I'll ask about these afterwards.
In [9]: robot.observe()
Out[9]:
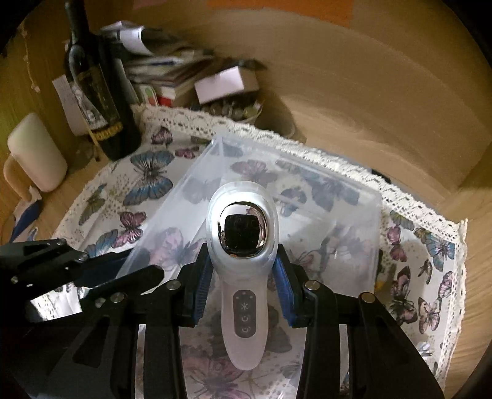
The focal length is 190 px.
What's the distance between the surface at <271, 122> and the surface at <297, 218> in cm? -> approx 18.0 cm
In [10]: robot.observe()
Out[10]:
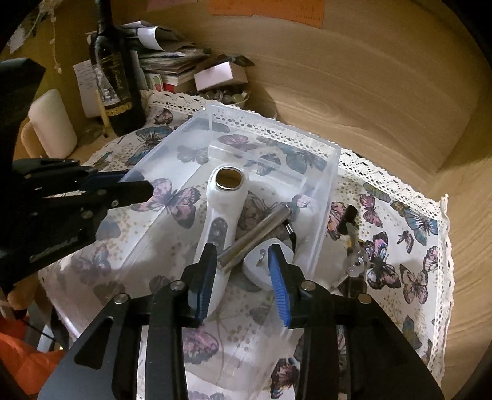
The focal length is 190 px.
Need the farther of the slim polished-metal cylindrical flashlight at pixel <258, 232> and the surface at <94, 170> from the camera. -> That would be the slim polished-metal cylindrical flashlight at pixel <258, 232>.
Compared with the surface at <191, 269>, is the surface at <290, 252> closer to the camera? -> No
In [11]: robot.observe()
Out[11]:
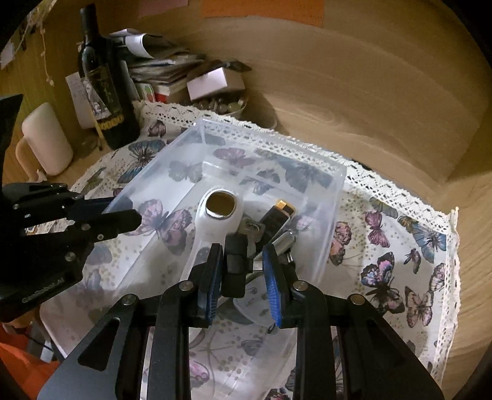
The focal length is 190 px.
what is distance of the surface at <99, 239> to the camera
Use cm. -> Roughly 10.0 cm.
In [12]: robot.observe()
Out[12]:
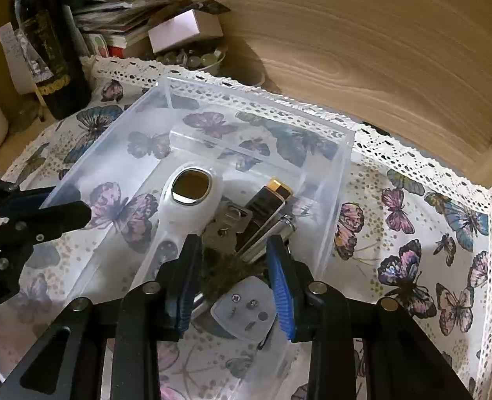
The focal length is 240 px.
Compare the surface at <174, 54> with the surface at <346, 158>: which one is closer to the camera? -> Pretty sure it's the surface at <346, 158>.
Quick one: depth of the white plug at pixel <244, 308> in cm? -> Roughly 13.3 cm.
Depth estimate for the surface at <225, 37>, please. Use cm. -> Approximately 28.2 cm.
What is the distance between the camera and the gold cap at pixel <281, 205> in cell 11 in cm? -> Its depth is about 20.2 cm.
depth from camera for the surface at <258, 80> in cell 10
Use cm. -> The surface at <258, 80> in cell 10 sits about 30.5 cm away.
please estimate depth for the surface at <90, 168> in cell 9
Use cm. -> 25.8 cm or so.
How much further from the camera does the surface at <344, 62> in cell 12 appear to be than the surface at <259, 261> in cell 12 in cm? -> The gap is 9.4 cm.
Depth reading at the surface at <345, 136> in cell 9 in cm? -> Around 26.6 cm.
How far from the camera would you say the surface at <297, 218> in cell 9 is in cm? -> Somewhere near 20.6 cm.
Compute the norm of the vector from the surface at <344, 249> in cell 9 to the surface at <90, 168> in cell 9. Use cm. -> They're about 41.0 cm apart.
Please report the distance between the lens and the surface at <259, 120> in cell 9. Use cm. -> Roughly 28.7 cm.
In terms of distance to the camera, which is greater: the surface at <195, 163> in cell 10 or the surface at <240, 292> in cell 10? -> The surface at <195, 163> in cell 10 is further away.
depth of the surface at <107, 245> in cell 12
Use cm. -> That's 17.3 cm.
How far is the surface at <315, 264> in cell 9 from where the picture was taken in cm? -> Looks like 17.9 cm.
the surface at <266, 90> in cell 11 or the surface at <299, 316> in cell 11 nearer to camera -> It looks like the surface at <299, 316> in cell 11 is nearer.
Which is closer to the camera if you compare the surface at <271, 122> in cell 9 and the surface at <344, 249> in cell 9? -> the surface at <344, 249> in cell 9
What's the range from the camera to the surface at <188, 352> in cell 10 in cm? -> Close to 12.2 cm.
